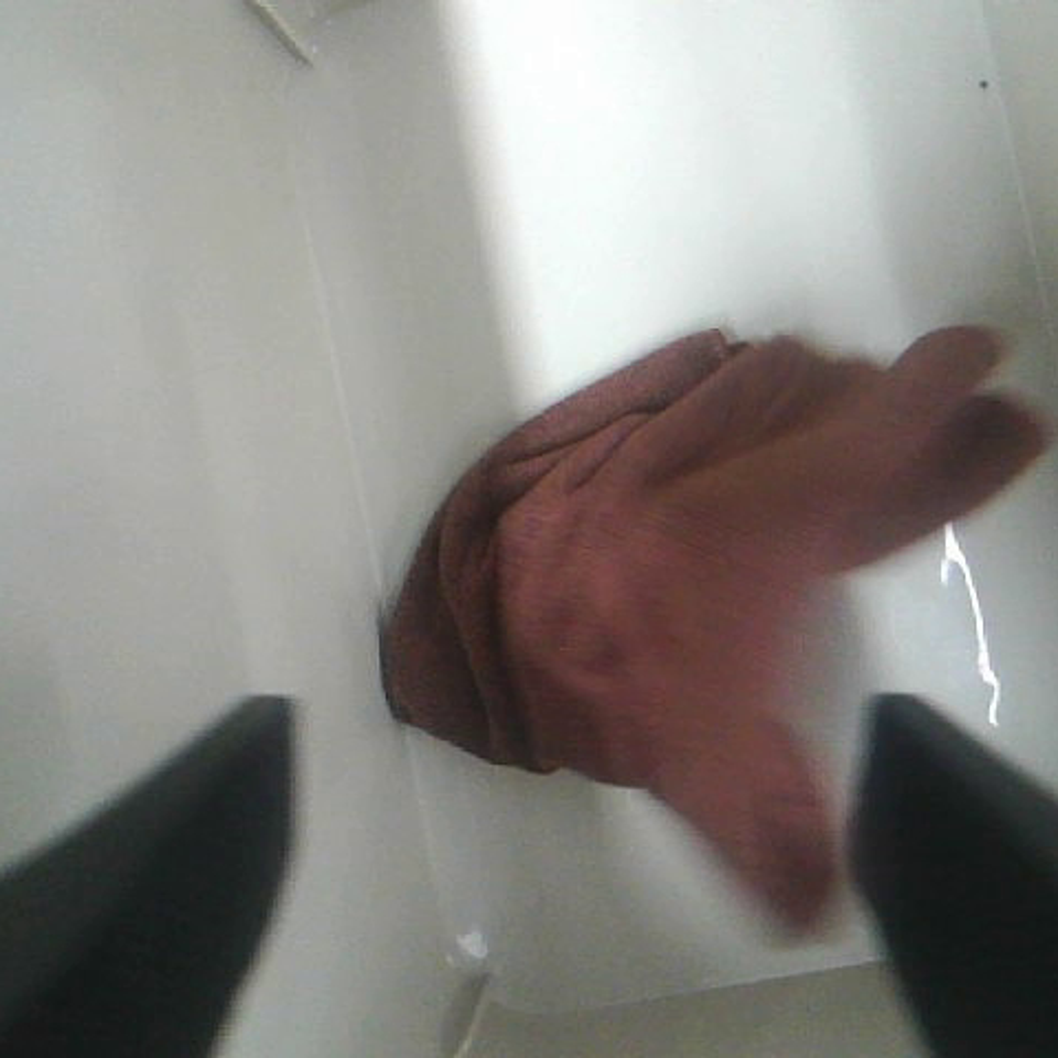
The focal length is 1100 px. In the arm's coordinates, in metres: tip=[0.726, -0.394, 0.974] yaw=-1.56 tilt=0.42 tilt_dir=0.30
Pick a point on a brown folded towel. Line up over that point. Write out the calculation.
Brown folded towel: at (622, 598)
Where the gripper would land: (647, 628)
Error right in the picture ≈ -0.007 m
Error up in the picture ≈ 0.009 m
Picture right, in the arm's axes = (cos(yaw), sin(yaw)) = (cos(-1.56), sin(-1.56)) = (0.011, -1.000)
Picture up, in the arm's axes = (-sin(yaw), cos(yaw)) = (1.000, 0.011)
Move = error right × picture right + error up × picture up = -0.007 × (0.011, -1.000) + 0.009 × (1.000, 0.011) = (0.009, 0.007) m
New position = tip + move = (0.726, -0.394) + (0.009, 0.007) = (0.735, -0.387) m
Length of the move = √(0.009² + 0.007²) = 0.011 m
Lined up to begin with (within 0.02 m)? 0.011 < 0.02, so yes
